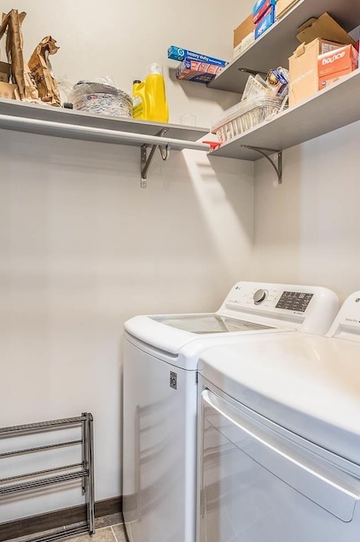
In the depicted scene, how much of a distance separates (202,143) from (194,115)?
0.70ft

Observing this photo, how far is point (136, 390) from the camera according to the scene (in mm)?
1513

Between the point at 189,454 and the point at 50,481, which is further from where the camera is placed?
the point at 50,481

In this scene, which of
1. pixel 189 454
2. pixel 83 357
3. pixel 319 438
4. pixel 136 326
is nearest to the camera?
pixel 319 438

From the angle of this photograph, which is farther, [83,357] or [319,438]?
[83,357]

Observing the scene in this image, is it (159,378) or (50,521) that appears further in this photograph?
(50,521)

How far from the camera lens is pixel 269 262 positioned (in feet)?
6.98

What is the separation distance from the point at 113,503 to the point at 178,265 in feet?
4.11

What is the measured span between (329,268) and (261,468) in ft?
3.57

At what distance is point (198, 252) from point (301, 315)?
2.40 ft

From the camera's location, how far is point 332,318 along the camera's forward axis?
60.7 inches

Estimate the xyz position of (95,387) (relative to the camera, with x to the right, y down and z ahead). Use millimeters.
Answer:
(-418, 577, 1864)

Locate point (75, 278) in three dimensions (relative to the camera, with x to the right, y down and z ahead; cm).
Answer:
(-51, 4, 181)

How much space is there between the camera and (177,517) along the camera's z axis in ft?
3.95

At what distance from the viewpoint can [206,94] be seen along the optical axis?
84.3 inches

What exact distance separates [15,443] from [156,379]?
88 cm

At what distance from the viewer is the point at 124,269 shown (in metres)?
1.92

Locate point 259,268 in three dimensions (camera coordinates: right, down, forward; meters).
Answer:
(0.45, -0.01, 2.21)

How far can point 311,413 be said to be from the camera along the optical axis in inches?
28.1

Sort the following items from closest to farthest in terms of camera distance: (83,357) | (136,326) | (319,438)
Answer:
1. (319,438)
2. (136,326)
3. (83,357)

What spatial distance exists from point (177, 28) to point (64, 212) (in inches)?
45.9

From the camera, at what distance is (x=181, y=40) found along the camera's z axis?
205 cm

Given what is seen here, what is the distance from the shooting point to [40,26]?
1.73 m
